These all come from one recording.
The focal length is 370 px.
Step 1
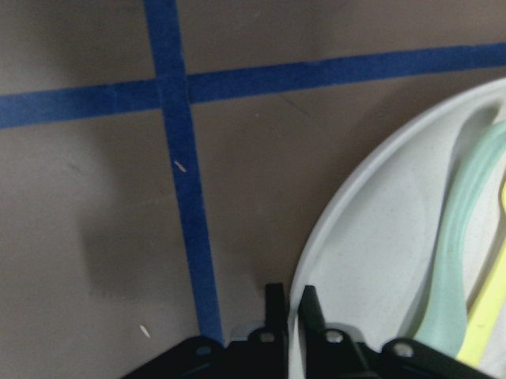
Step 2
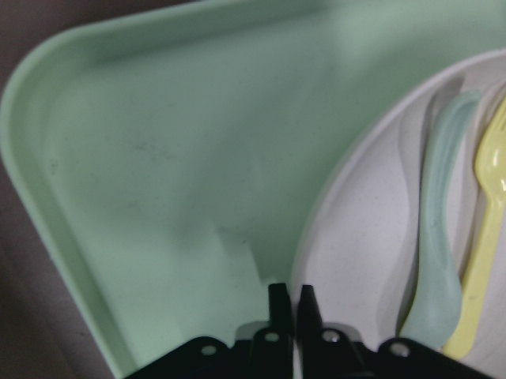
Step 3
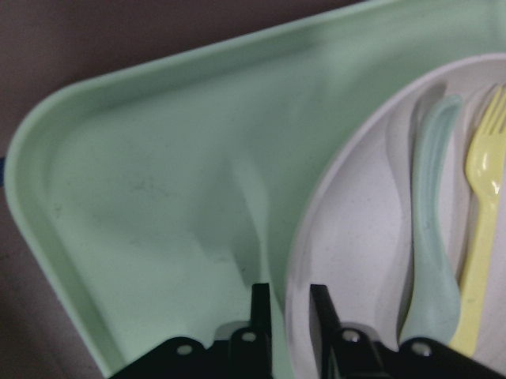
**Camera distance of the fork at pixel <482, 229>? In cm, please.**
Roughly 19.8 cm

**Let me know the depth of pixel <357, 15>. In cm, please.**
Roughly 15.5 cm

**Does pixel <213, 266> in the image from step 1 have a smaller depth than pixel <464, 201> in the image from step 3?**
Yes

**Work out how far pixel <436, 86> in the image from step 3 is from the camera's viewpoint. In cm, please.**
Roughly 16.7 cm

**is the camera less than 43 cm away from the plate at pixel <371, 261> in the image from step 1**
Yes

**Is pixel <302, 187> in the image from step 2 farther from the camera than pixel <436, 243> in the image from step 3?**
No

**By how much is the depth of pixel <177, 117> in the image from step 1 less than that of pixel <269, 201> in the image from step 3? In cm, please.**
2.7 cm

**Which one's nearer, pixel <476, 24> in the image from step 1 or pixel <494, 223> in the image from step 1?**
Pixel <476, 24> in the image from step 1

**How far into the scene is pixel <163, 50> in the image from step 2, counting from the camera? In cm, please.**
Roughly 12.6 cm

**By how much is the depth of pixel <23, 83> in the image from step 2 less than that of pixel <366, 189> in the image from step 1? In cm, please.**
5.0 cm

